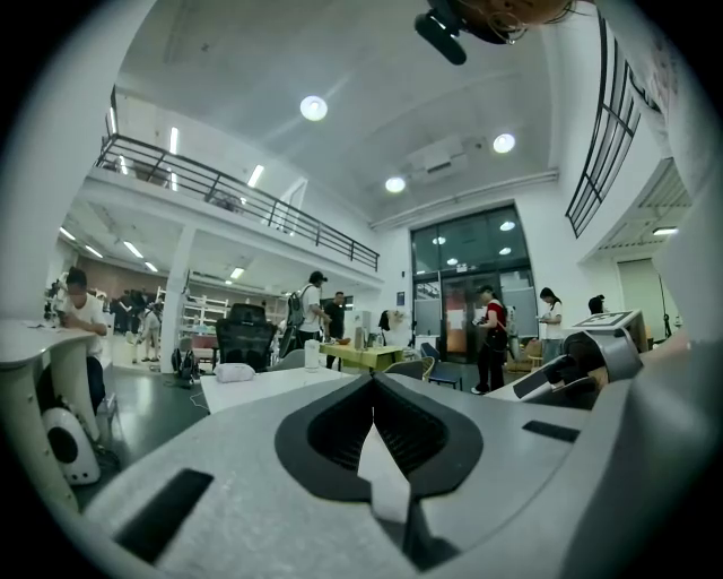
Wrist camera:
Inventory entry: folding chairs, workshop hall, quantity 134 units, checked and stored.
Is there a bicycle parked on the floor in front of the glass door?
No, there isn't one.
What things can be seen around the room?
There are tables, chairs, a black mesh office chair, several people, ceiling lights, a balcony with black railings, and a tall glass door.
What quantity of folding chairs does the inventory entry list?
134 units
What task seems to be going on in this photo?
The gripper isn't holding any clear object, so no specific task is evident, while people stand or work around the large room.
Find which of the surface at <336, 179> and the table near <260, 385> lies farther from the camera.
The surface at <336, 179>.
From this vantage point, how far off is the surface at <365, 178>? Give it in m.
4.91 m.
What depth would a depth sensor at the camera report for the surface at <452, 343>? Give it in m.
4.62 m.
